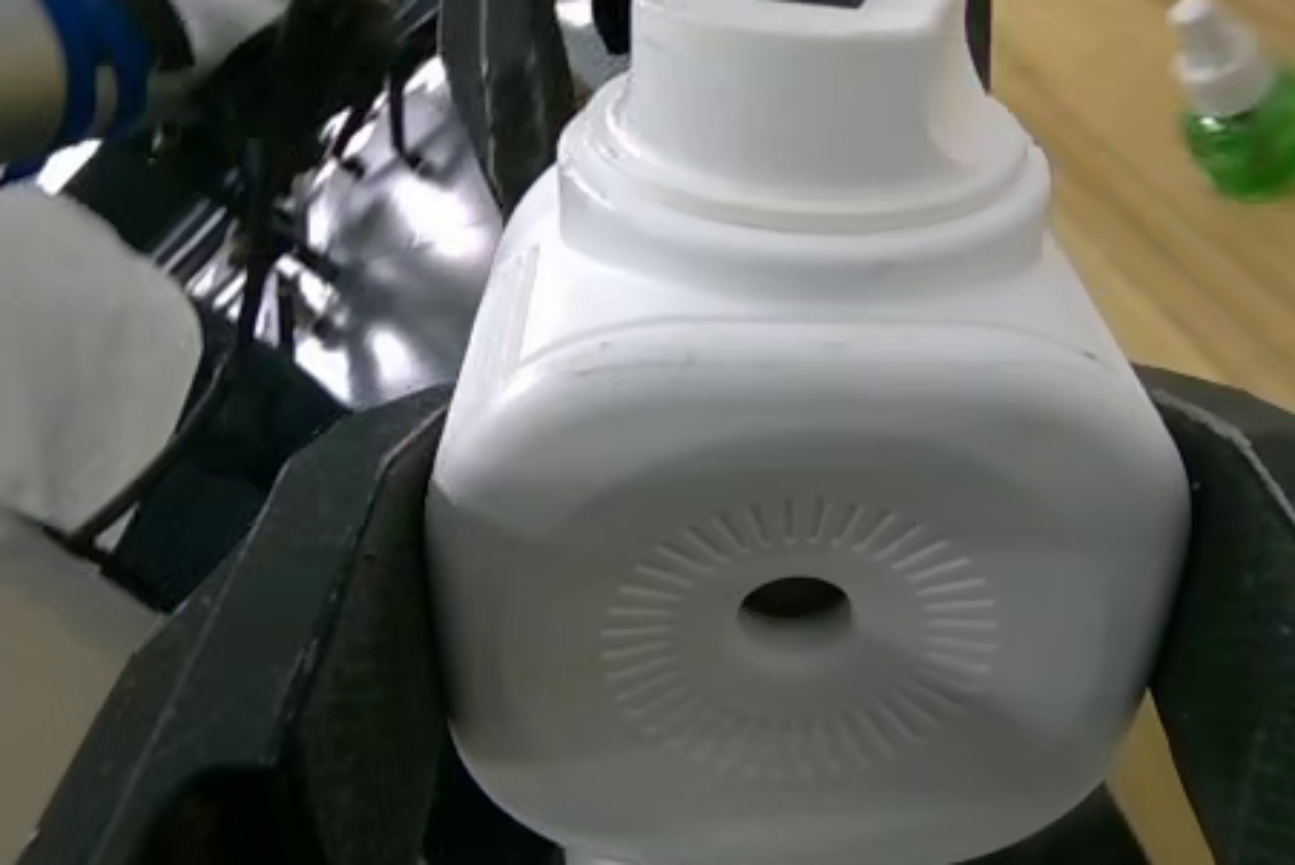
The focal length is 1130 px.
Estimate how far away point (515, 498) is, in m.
0.07
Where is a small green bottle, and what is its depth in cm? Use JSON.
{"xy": [1256, 125], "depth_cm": 38.1}
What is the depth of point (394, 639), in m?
0.08
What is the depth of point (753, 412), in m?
0.07
